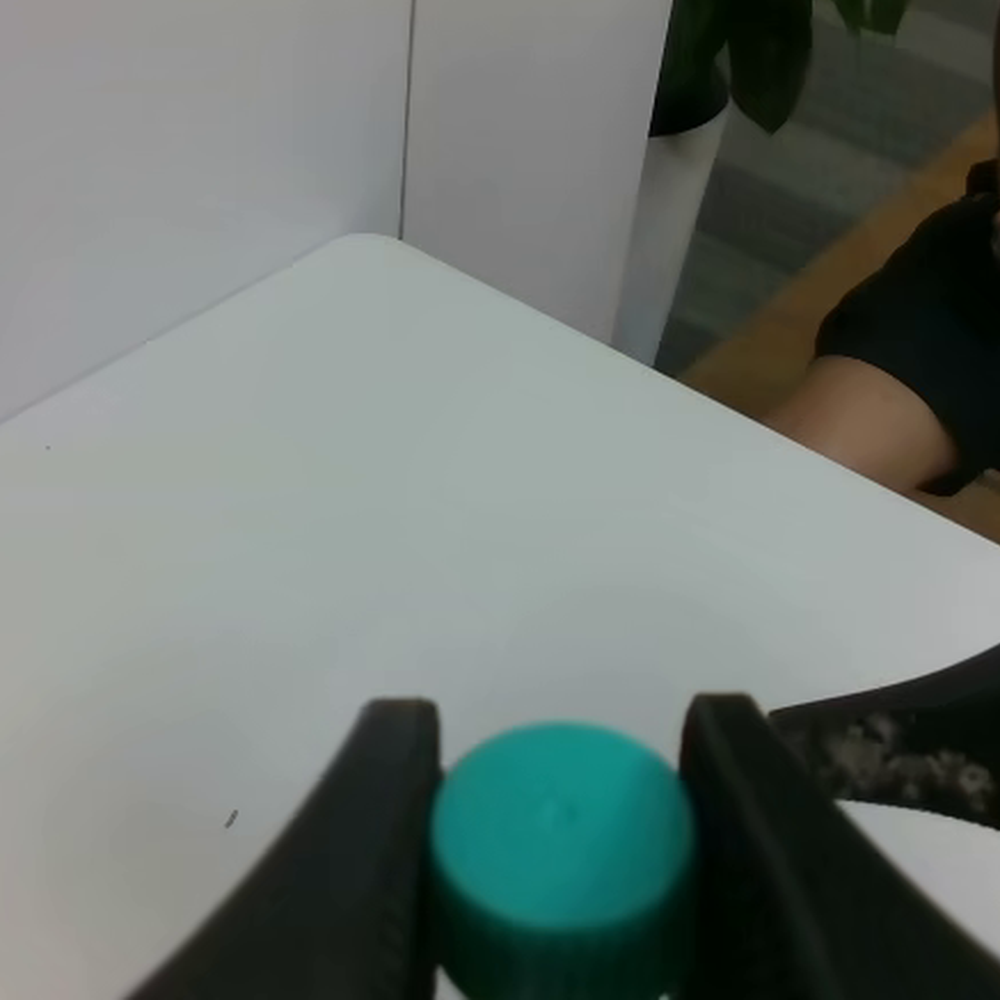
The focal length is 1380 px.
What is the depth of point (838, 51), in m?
2.651
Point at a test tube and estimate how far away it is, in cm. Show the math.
Pixel: (561, 852)
Edge pixels: (433, 860), (694, 860)
Size in the image = 694 - 433 = 261 px
Physical size ≈ 1.9 cm
Distance from the camera = focal length * physical size / size in the image = 1380 * 1.9 / 261 = 10.0 cm
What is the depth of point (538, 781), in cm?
10.6
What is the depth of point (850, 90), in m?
2.522
